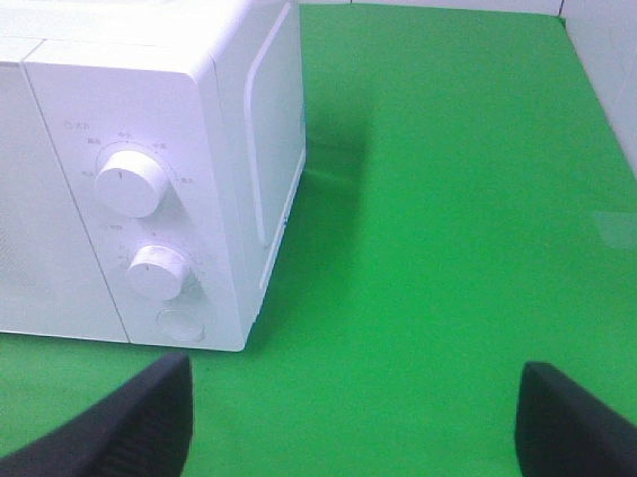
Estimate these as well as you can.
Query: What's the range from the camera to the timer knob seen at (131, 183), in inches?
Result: 12.4 in
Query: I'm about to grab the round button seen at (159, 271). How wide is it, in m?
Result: 0.035 m
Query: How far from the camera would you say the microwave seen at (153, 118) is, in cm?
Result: 30.5 cm
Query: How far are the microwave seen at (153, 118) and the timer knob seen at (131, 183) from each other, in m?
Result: 0.039 m
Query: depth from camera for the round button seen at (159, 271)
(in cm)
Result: 36.1 cm
